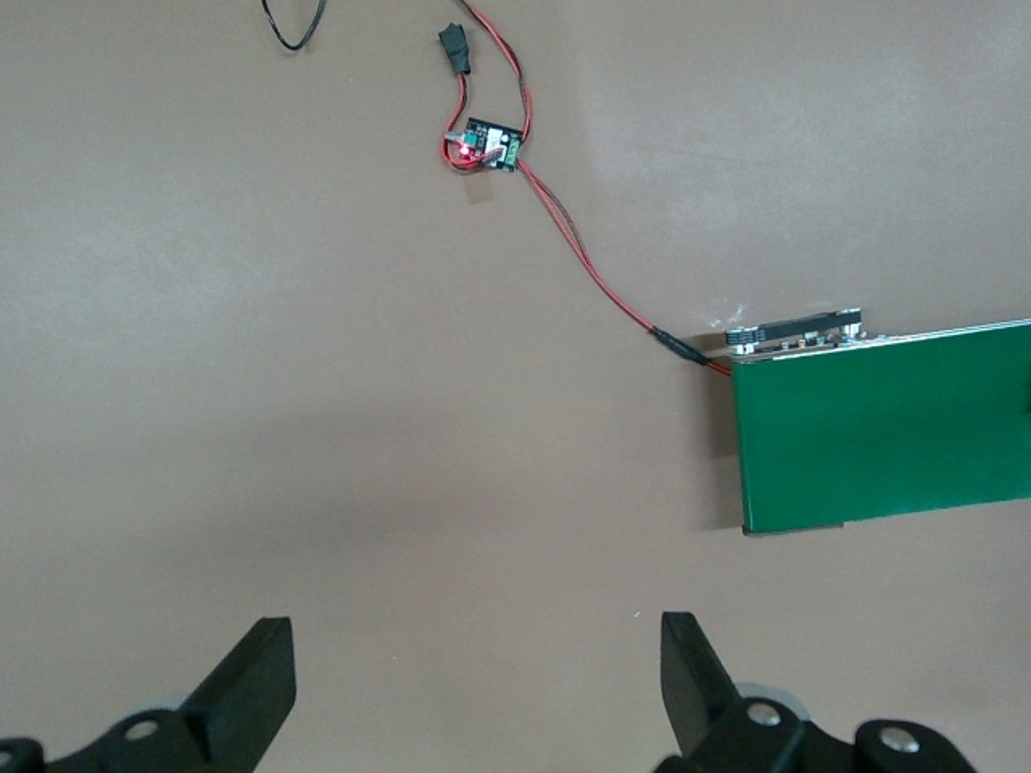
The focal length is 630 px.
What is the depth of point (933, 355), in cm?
49.9
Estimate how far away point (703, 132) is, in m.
0.539
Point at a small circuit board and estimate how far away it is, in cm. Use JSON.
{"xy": [480, 137], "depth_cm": 53.5}
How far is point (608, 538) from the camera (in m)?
0.608
